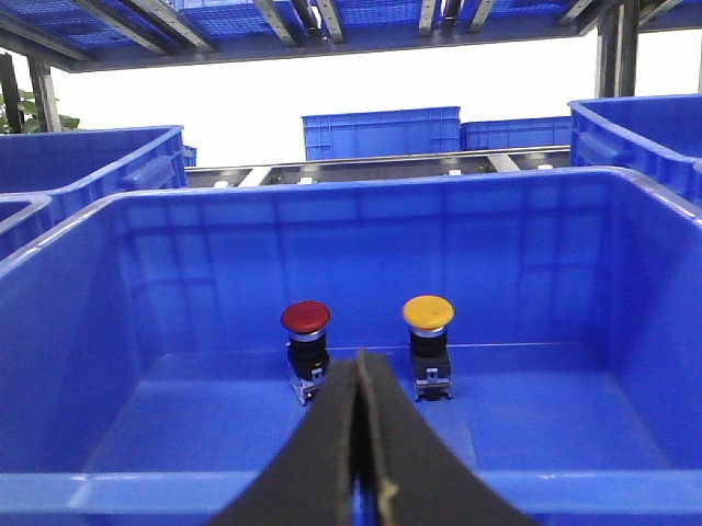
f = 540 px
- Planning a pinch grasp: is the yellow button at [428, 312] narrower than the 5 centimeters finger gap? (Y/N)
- Y.
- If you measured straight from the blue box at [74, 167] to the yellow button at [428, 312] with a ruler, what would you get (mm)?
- roughly 610 millimeters
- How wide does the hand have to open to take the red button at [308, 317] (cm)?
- Probably around 3.8 centimeters.
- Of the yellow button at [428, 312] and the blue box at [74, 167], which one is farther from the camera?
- The blue box is the farther one.
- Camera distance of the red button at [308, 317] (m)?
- Its depth is about 0.404 meters.
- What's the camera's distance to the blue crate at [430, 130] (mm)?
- The camera is 1345 millimeters from the blue crate at [430, 130].
